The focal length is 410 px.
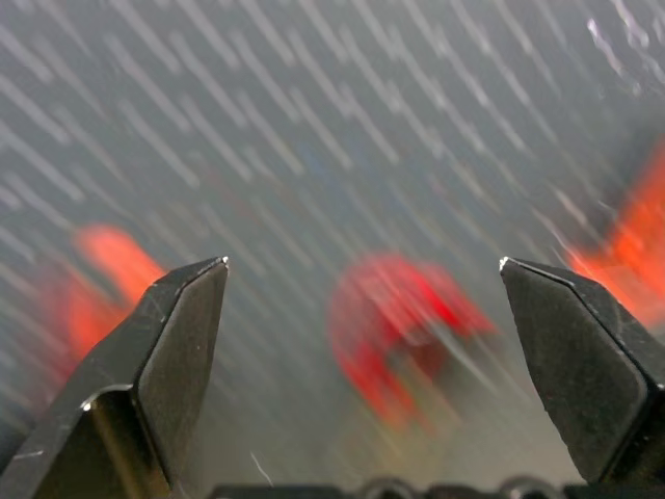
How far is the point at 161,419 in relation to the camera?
6.7 cm

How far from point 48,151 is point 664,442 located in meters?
0.226

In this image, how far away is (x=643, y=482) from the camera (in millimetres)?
63

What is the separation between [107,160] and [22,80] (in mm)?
43

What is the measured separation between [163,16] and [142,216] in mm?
90

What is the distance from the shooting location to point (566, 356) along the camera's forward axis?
7.9cm

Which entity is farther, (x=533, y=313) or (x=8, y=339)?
(x=8, y=339)

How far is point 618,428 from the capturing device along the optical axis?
0.213 feet

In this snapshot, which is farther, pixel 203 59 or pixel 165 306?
pixel 203 59

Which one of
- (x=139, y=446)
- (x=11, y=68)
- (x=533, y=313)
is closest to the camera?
(x=139, y=446)

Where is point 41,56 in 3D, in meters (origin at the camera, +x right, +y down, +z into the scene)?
(-0.121, -0.081, 0.168)

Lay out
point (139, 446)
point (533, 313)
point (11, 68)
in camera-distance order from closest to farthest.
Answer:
1. point (139, 446)
2. point (533, 313)
3. point (11, 68)

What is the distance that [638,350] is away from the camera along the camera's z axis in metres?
0.064

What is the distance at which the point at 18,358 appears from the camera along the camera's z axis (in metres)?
0.208

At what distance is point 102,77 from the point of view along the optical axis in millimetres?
175

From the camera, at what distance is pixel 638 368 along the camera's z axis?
61mm

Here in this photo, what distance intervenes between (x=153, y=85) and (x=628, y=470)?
20.4 cm

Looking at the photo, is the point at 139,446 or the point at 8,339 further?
the point at 8,339

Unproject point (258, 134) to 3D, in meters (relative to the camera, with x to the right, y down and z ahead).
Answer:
(-0.036, -0.057, 0.198)

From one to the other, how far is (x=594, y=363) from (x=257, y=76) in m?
0.175

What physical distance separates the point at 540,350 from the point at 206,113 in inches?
6.66

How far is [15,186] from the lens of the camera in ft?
0.597

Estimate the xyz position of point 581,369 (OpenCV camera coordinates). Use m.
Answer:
(0.046, 0.022, 0.074)
